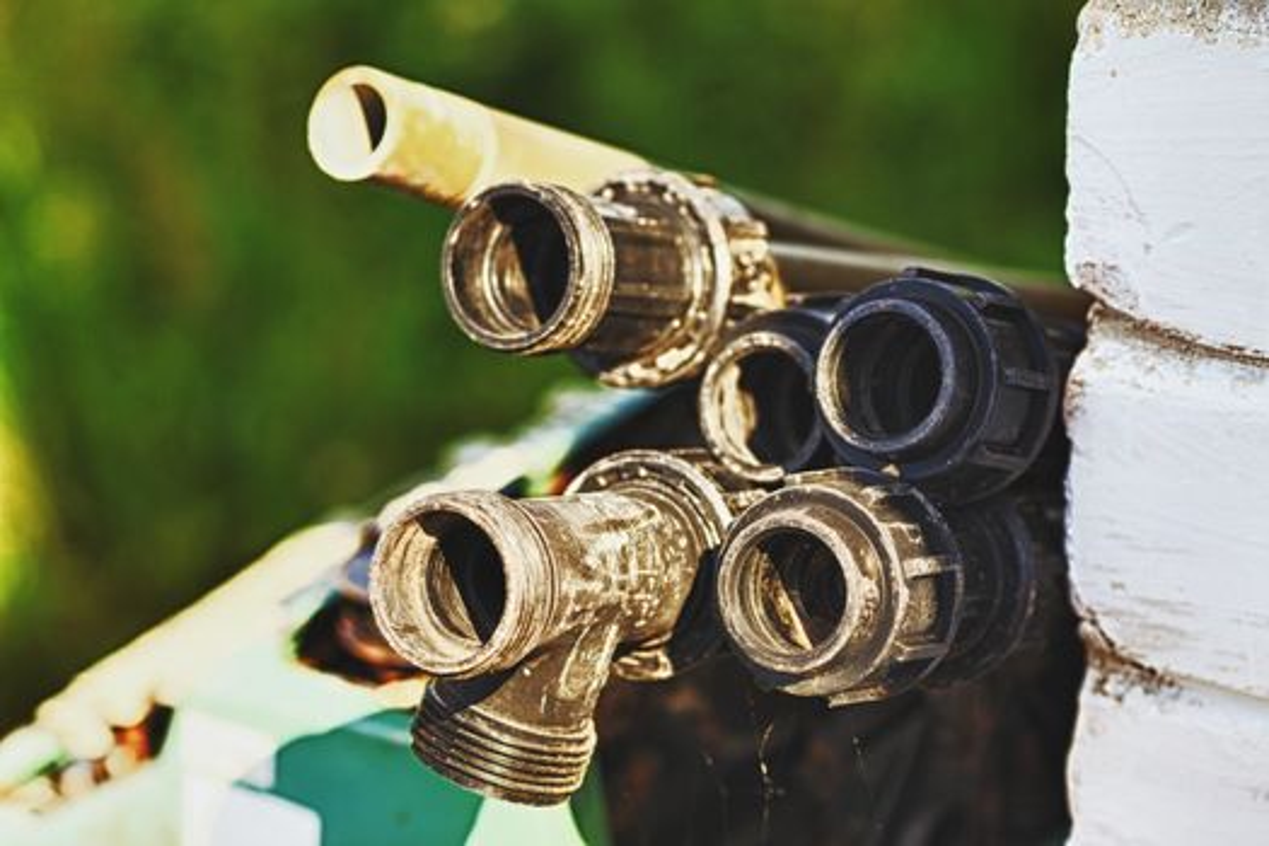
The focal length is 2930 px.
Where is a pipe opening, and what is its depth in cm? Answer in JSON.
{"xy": [462, 578], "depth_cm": 63.5}
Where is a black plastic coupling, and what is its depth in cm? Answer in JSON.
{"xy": [939, 383], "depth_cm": 67.6}
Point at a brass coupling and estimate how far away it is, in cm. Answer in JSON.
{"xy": [547, 610], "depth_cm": 61.1}
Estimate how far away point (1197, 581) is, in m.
0.659
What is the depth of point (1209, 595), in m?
0.658
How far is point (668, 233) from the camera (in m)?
0.707
